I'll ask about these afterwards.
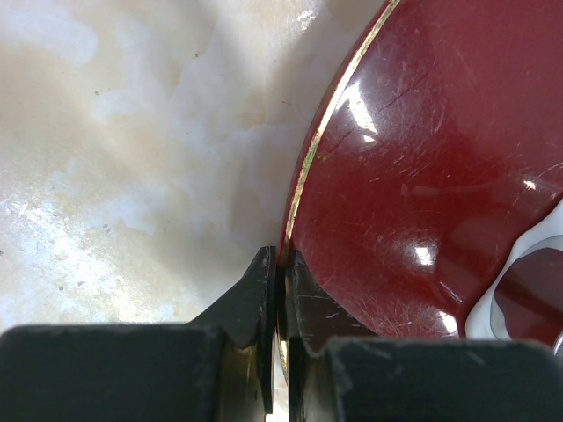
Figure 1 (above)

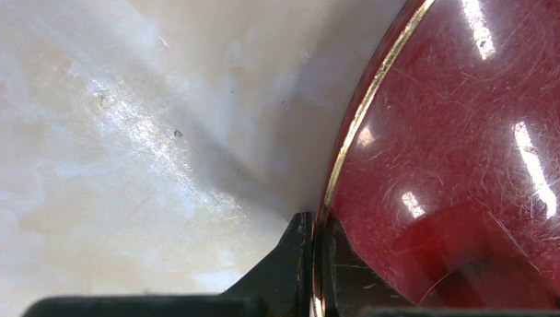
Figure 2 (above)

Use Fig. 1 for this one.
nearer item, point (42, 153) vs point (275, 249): Point (42, 153)
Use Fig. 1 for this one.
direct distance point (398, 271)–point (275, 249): 58 mm
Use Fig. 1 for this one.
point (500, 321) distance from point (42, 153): 196 mm
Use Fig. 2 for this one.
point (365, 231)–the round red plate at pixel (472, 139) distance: 52 mm
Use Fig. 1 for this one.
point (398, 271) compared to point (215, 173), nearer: Point (215, 173)
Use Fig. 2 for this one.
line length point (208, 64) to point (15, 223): 83 mm
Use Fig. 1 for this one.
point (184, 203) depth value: 133 mm
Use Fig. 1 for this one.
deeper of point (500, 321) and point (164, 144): Point (500, 321)
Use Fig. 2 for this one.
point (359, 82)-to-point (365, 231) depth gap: 27 mm
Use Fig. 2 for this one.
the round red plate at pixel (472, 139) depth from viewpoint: 136 mm
